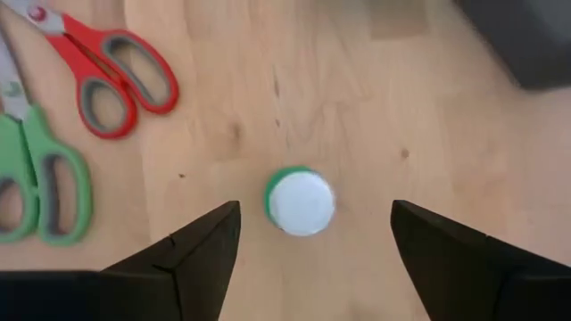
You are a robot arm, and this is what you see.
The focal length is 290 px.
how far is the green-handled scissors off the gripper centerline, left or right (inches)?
left: 7.6 inches
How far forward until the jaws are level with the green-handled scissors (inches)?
3.8 inches
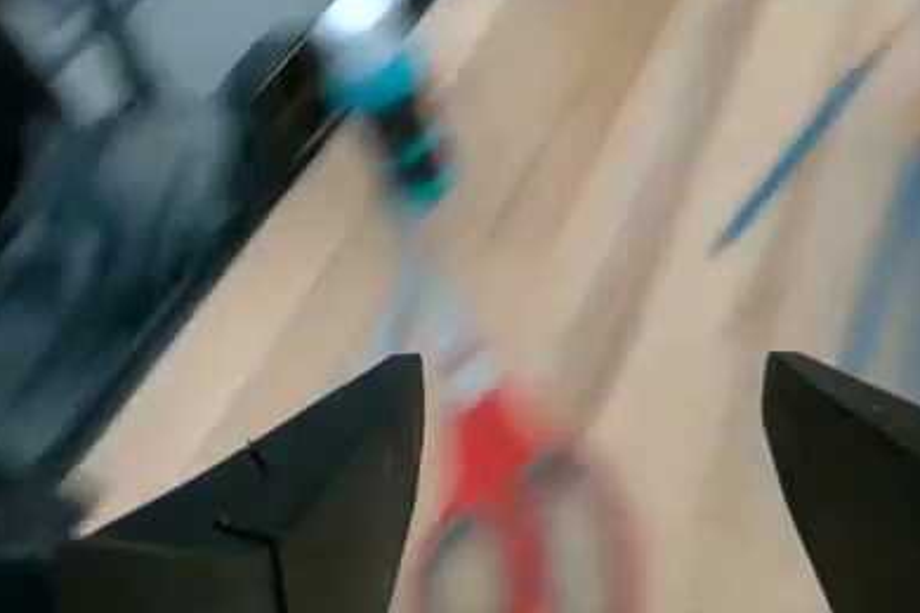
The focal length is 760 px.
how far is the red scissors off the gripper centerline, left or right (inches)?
left: 0.3 inches
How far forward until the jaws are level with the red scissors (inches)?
4.2 inches
